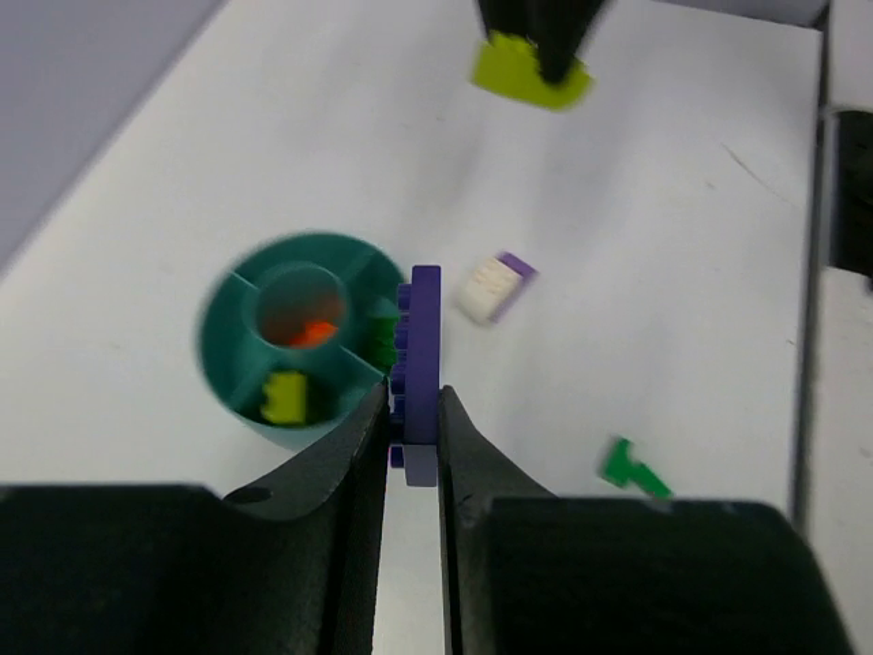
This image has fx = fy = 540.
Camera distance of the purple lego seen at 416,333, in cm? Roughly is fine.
16 centimeters
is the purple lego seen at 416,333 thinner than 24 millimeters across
yep
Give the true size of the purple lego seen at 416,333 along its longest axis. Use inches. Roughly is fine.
3 inches
